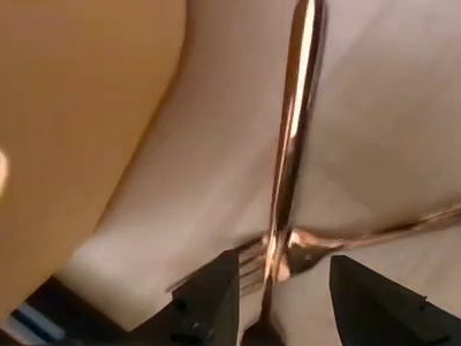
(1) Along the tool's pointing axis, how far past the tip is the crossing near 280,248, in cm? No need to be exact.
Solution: 4 centimeters or so.
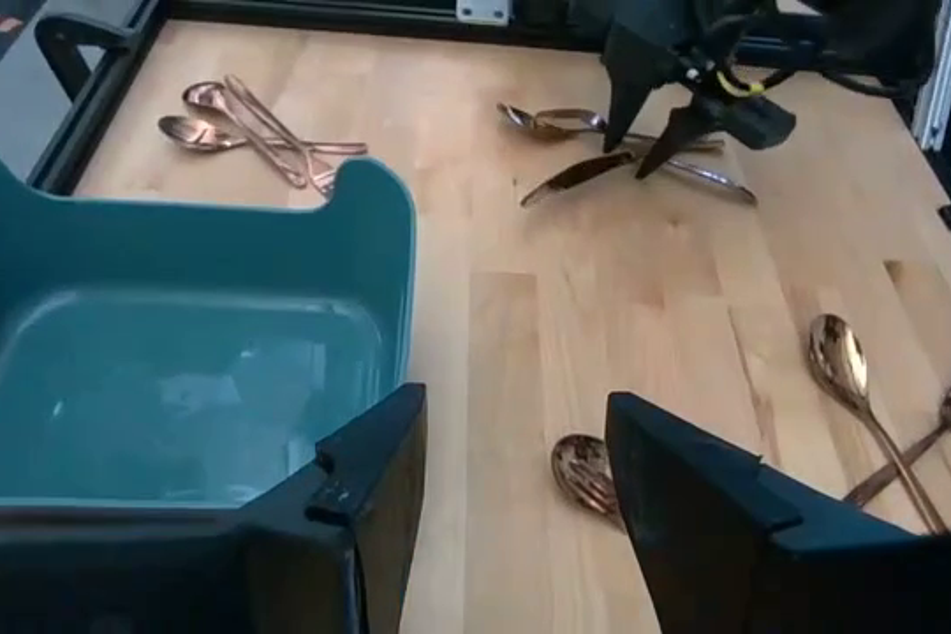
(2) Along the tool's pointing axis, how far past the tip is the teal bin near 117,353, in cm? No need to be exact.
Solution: 23 centimeters or so.
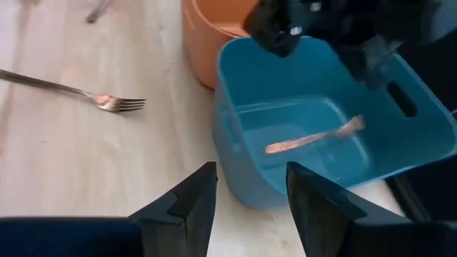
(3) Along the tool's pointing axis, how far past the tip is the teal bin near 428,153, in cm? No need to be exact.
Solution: 16 centimeters or so.
